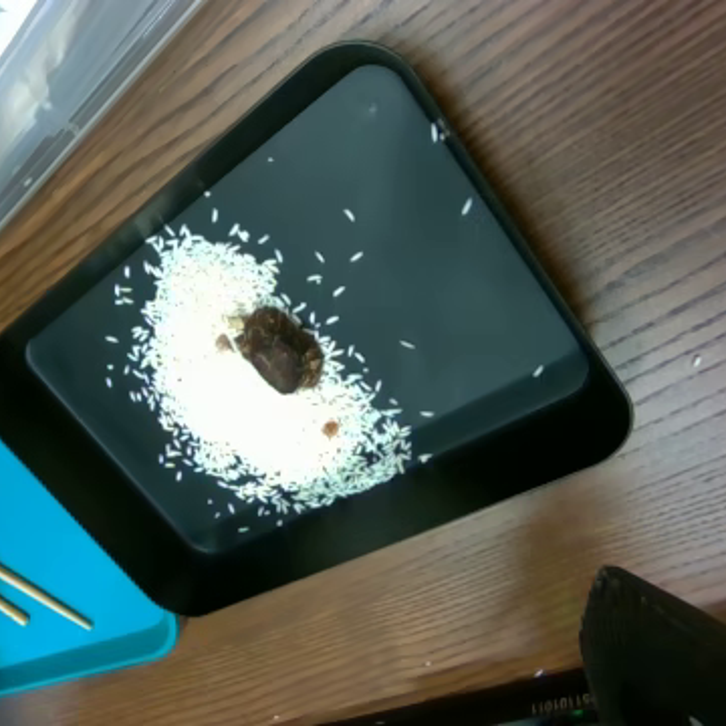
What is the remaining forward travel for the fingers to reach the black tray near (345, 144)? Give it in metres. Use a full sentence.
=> For the fingertips to be even with the black tray near (345, 144), the arm must advance 0.205 m.
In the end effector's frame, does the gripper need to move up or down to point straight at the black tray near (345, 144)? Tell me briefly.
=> The gripper should go up.
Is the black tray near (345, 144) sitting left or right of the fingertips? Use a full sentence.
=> With respect to the fingers, the black tray near (345, 144) is located on the right.
